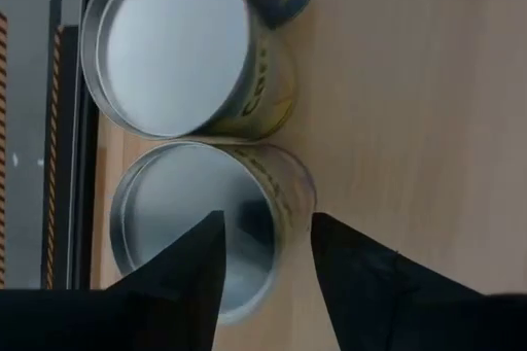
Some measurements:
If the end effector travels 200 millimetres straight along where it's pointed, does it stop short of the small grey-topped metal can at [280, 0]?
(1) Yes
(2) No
2
